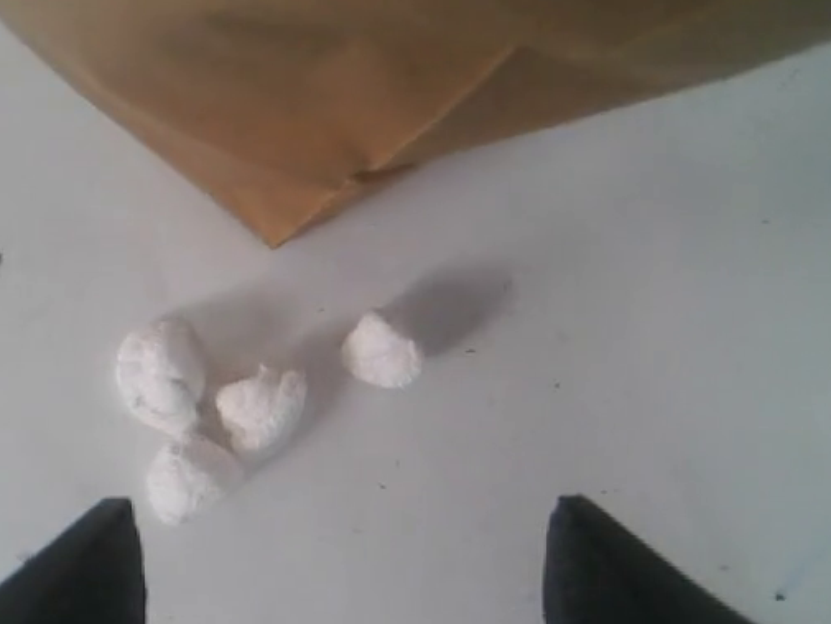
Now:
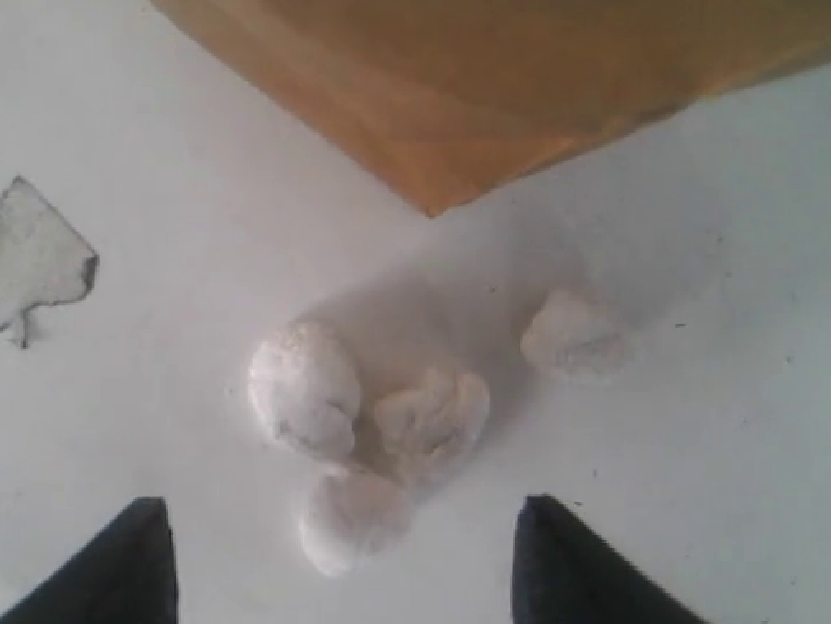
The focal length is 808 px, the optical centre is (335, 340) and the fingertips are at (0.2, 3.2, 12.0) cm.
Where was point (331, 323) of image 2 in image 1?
[186, 323]
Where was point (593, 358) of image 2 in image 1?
[395, 369]
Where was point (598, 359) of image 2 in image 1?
[399, 371]
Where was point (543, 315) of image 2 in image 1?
[357, 332]
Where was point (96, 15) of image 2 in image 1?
[16, 71]
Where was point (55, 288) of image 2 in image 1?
out of view
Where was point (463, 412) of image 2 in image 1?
[284, 400]
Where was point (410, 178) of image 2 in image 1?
[252, 216]
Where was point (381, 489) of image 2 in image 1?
[216, 456]
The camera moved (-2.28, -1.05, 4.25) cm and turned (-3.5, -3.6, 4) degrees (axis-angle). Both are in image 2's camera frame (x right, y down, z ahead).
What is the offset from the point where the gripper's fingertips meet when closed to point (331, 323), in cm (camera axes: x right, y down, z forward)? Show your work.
Match in image 1: (186, 323)
Lens distortion: small
With the camera's turn undone = (186, 323) rotated by (3.5, 3.6, -4) degrees = (235, 283)
Shift in x = 235 - 331 = -96 px
Pixels from centre = 235 - 335 = -100 px
Depth = (focal length * move right - pixels from centre * move ahead) / shift = (808 * (-2.28) - (-100) * 4.25) / (-96) = (-1842.24 - (-425)) / (-96) = -1417.24 / (-96) = 14.8 cm
Right of the camera = (x - centre x) * depth / focal length = (331 - 335) * 14.8 / 808 = -0.1 cm
Down from the camera = (y - centre y) * depth / focal length = (323 - 340) * 14.8 / 808 = -0.3 cm
Offset = (right, down, depth) - fingertips = (-0.1, -0.3, 14.8) - (0.2, 3.2, 12.0) = (-0.3, -3.5, 2.8) cm
Between the fingers? no
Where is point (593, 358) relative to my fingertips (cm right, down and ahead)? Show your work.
Match in image 1: (395, 369)
Lens distortion: small
With the camera's turn undone = (395, 369) rotated by (3.5, 3.6, -4) degrees = (446, 314)
Shift in x = 446 - 593 = -147 px
Pixels from centre = 446 - 335 = 111 px
Depth = (focal length * move right - pixels from centre * move ahead) / shift = (808 * (-2.28) - 111 * 4.25) / (-147) = (-1842.24 - 471.75) / (-147) = -2313.99 / (-147) = 15.7 cm
Right of the camera = (x - centre x) * depth / focal length = (593 - 335) * 15.7 / 808 = 5.0 cm
Down from the camera = (y - centre y) * depth / focal length = (358 - 340) * 15.7 / 808 = 0.3 cm
Offset = (right, down, depth) - fingertips = (5.0, 0.3, 15.7) - (0.2, 3.2, 12.0) = (4.8, -2.9, 3.7) cm
Between the fingers? no
